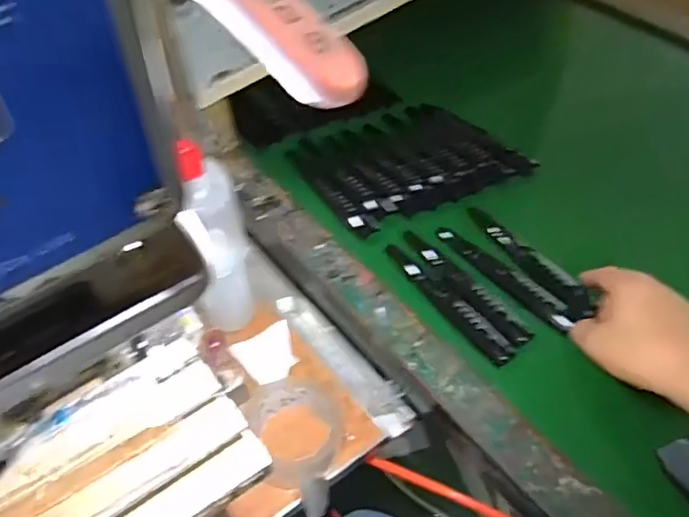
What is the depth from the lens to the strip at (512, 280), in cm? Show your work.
Edges: (439, 228), (572, 327)
Real span across the line of sight ≈ 17.4 cm
Apparent span = √((572 − 439)² + (327 − 228)²) = 166 px
Focal length ≈ 600 px
Depth = focal length × real span ÷ apparent span = 600 × 17.4 ÷ 166 = 62.9 cm
